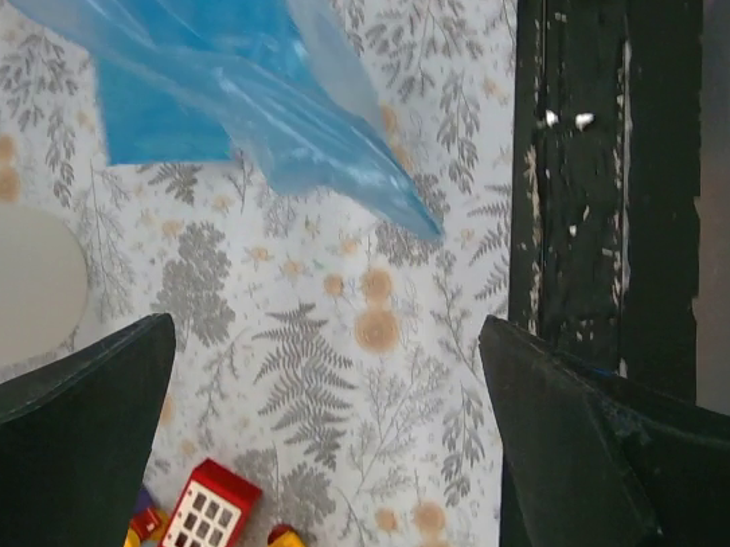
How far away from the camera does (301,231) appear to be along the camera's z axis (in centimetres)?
48.9

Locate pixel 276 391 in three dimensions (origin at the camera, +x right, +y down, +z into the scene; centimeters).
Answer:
(-8.4, 11.2, 49.8)

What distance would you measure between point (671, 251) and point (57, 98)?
600 millimetres

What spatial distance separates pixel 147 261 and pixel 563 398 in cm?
48.8

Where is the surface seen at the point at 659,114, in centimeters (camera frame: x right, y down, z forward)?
(24.0, -12.9, 43.9)

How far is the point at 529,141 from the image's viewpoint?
45.8cm

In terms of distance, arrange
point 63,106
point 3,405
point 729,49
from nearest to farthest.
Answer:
point 3,405, point 729,49, point 63,106

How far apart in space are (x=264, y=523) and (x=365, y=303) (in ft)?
0.774

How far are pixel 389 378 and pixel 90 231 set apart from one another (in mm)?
336

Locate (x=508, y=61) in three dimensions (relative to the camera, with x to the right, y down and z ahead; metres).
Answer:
(0.123, -0.182, 0.456)

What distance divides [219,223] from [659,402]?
457 millimetres

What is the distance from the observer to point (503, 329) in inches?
5.38

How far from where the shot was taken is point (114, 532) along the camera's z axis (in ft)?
0.360

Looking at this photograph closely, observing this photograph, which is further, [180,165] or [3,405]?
[180,165]

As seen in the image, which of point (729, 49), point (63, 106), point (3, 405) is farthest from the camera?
point (63, 106)

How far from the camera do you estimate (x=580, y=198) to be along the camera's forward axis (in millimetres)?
453

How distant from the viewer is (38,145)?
0.530 m

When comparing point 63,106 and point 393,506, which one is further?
point 63,106

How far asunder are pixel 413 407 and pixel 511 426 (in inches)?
14.03

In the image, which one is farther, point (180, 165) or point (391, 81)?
point (180, 165)

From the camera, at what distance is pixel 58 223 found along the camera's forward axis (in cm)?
51.7

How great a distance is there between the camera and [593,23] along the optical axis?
0.446 meters

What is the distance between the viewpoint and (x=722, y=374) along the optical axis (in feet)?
1.438
